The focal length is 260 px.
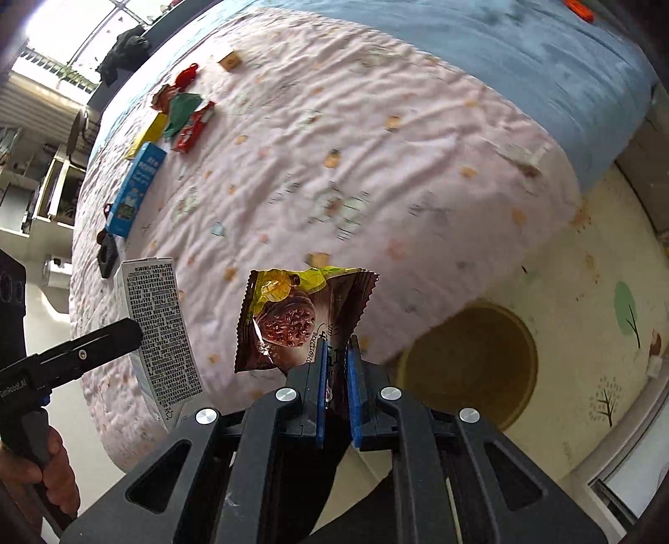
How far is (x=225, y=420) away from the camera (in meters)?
0.068

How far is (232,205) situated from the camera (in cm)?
27.0

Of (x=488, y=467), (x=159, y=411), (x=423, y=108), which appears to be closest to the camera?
(x=488, y=467)

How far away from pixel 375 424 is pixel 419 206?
7.13 inches

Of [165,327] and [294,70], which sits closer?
[165,327]

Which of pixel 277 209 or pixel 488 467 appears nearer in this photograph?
pixel 488 467

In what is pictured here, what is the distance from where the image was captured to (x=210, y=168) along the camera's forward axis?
299 millimetres

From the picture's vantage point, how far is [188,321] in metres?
0.277

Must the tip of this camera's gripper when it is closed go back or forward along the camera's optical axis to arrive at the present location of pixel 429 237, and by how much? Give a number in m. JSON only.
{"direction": "forward", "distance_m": 0.072}

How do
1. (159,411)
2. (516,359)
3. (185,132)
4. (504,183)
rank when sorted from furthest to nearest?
(516,359) > (185,132) > (504,183) > (159,411)

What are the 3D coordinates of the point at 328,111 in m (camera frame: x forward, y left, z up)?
(0.245, 0.004, 0.191)

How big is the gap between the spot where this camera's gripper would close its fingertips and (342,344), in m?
0.019

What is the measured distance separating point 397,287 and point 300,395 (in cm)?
15.0

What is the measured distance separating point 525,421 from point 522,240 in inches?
27.40

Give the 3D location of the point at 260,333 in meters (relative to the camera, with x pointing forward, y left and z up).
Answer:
(0.143, 0.042, -0.030)

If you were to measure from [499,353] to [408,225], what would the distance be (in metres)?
0.545

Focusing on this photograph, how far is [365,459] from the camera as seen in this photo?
0.669m

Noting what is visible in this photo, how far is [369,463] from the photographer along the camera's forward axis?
0.662 m

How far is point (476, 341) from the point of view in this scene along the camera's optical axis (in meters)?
0.571

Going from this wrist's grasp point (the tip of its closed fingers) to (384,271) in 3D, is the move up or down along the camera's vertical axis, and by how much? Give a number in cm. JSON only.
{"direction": "up", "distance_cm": 4.5}

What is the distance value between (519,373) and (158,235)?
2.315ft

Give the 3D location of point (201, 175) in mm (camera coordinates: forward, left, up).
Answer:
(303, 183, 147)

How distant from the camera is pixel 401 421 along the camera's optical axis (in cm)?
6.6

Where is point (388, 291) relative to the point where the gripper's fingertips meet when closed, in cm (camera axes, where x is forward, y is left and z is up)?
(8.4, -4.6, 2.8)

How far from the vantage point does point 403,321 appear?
0.225 meters

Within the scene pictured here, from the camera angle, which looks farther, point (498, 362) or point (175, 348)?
point (498, 362)

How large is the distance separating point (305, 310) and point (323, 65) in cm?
33.9
